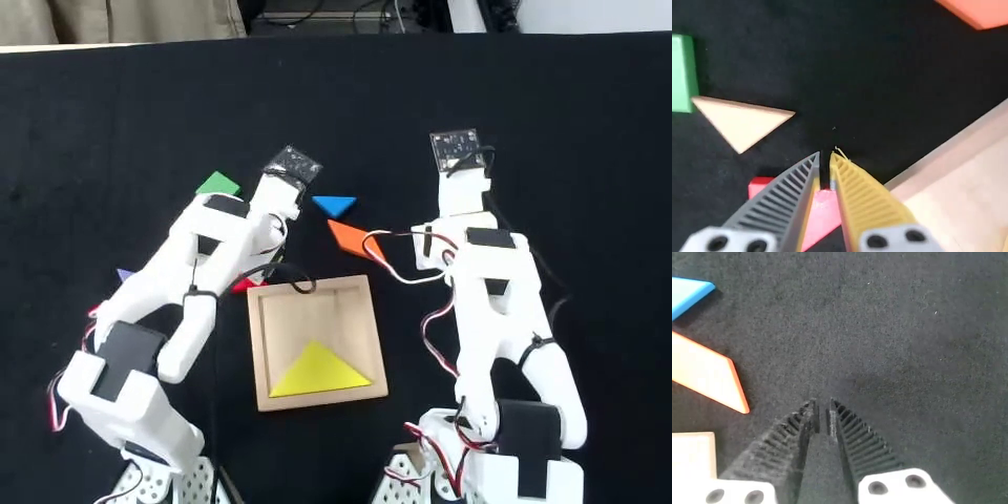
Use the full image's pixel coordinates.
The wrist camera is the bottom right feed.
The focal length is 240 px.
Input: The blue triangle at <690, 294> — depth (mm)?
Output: 142mm
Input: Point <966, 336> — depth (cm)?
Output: 16.0cm
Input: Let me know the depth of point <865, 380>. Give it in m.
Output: 0.158m
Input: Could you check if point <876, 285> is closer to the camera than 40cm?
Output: yes
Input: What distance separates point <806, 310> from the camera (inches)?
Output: 6.1in
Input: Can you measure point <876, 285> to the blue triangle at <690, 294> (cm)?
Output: 11.4cm
